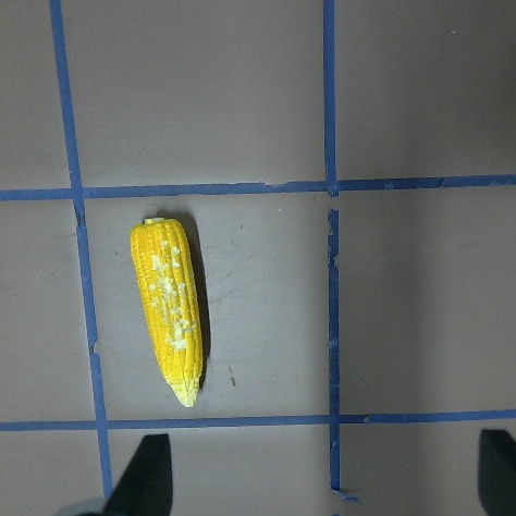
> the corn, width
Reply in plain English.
About 48 millimetres across.
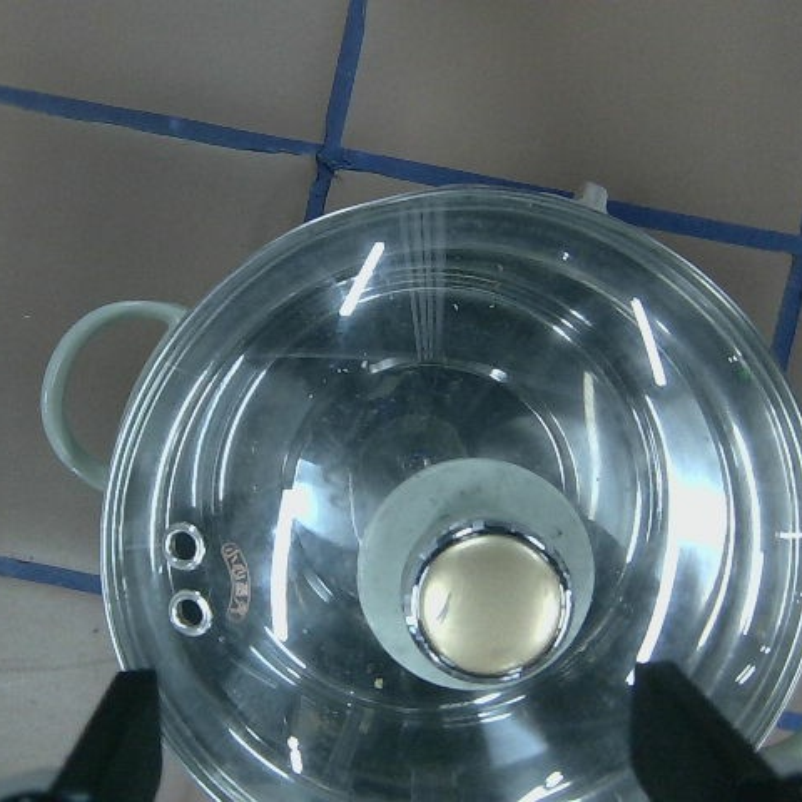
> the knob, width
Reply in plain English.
About 39 millimetres across.
